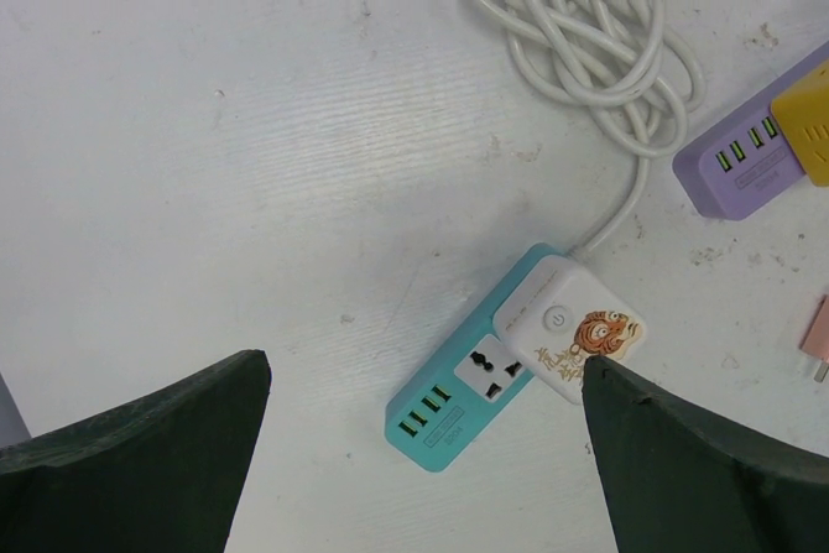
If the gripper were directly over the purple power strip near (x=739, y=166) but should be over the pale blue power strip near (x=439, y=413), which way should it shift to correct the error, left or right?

Left

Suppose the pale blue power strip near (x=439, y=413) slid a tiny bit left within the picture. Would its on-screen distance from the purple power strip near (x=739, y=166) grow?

Yes

